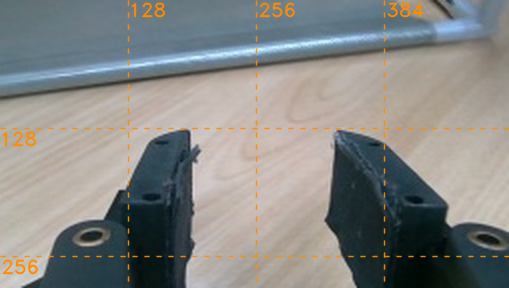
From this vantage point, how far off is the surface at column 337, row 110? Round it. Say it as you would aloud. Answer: Twenty-one centimetres.
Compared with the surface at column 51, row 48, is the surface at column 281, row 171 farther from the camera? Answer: Nope.
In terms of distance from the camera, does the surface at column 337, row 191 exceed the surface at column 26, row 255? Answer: Nope.
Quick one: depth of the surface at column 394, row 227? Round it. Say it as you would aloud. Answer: Seven centimetres.
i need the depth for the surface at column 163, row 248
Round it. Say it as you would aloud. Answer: Seven centimetres.
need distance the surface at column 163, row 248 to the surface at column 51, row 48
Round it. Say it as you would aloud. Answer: Twenty centimetres.
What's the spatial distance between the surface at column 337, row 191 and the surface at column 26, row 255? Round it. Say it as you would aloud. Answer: Eleven centimetres.
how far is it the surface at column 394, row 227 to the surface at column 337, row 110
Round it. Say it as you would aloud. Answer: Fourteen centimetres.
